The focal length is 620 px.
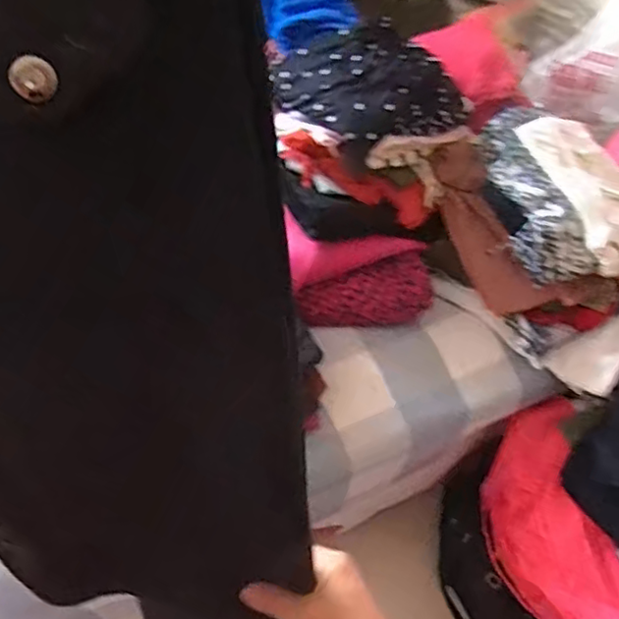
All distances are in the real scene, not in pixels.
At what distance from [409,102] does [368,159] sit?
100 mm

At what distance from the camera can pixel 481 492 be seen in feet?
3.703

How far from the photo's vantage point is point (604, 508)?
3.218 ft

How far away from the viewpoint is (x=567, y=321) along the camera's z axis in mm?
947

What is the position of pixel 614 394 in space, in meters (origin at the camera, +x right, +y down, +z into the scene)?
(0.500, 0.139, 1.015)

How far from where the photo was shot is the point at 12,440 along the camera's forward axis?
295mm

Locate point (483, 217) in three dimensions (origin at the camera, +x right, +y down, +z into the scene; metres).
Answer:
(0.274, -0.144, 0.974)

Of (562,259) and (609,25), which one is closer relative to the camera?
(562,259)

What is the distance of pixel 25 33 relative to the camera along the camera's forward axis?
0.655ft

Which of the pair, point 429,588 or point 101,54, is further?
point 429,588

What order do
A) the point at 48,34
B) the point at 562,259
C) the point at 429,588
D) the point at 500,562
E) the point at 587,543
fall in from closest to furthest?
the point at 48,34 → the point at 562,259 → the point at 587,543 → the point at 500,562 → the point at 429,588

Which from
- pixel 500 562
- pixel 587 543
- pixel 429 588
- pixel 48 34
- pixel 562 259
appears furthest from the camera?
pixel 429 588

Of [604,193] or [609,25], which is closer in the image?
[604,193]

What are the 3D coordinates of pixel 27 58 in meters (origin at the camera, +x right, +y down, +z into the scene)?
(-0.092, -0.082, 0.201)

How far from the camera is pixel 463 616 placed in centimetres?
117.5

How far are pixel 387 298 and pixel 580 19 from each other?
832 mm

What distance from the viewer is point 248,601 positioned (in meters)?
0.469

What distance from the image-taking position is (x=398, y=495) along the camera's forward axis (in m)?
1.162

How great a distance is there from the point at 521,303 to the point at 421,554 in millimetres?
597

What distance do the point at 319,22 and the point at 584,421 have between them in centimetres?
82.3

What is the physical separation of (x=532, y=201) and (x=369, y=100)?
0.272 meters

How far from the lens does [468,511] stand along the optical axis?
3.969 feet

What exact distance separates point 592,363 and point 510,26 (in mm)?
918
